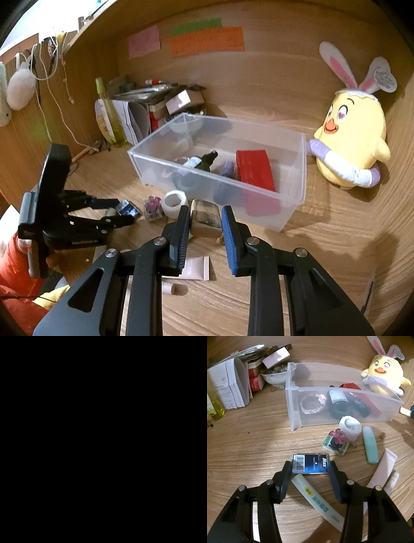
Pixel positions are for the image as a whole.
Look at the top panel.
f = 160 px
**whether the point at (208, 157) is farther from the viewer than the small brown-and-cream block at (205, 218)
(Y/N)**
Y

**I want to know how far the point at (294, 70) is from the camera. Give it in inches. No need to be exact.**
10 in

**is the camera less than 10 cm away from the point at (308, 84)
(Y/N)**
N

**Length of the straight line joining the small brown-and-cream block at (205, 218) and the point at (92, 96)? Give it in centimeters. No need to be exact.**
56 cm

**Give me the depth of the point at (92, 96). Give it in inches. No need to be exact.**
16 in

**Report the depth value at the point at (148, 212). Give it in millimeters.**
224 mm

